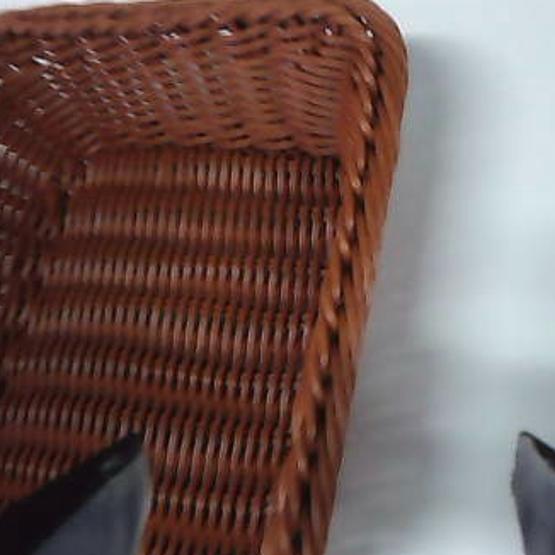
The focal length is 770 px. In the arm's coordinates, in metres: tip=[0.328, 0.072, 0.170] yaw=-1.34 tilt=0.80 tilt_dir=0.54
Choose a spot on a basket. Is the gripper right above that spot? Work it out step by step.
Basket: pixel (123, 235)
Going straight down, the gripper lands at: (459, 553)
Offset right in the image ≈ -0.130 m
Offset up in the image ≈ 0.126 m
Image right, in the arm's axes = (cos(yaw), sin(yaw)) = (cos(-1.34), sin(-1.34)) = (0.229, -0.973)
Image up, in the arm's axes = (-sin(yaw), cos(yaw)) = (0.973, 0.229)
Move = offset right × image right + offset up × image up = -0.130 × (0.229, -0.973) + 0.126 × (0.973, 0.229) = (0.093, 0.155) m
Goal = tip + move = (0.328, 0.072) + (0.093, 0.155) = (0.421, 0.227) m
Distance to move = √(0.093² + 0.155²) = 0.181 m
Lined up (within 0.02 m)? 0.181 ≥ 0.02, so no
